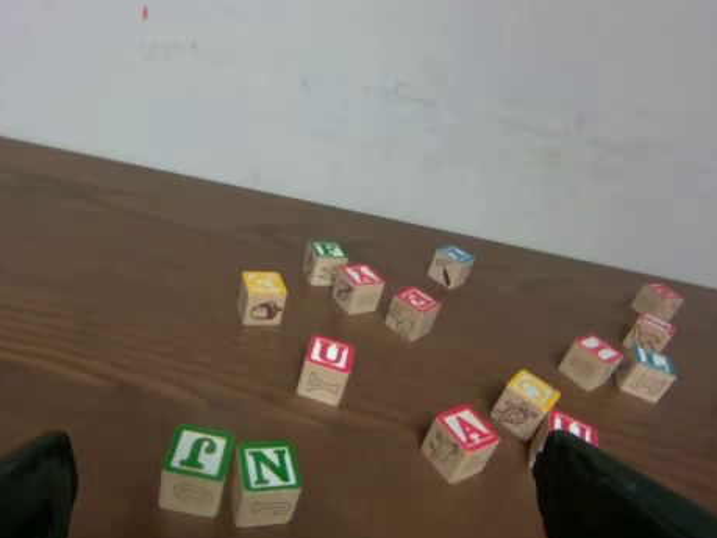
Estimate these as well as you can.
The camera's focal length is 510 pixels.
Query: how wide would u say the cube at (264,474) is
I need it in centimeters. Digits only.
Result: 3
Query: Determine the physical width of the block at (196,468). I need it in centimeters. Digits only.
Result: 3
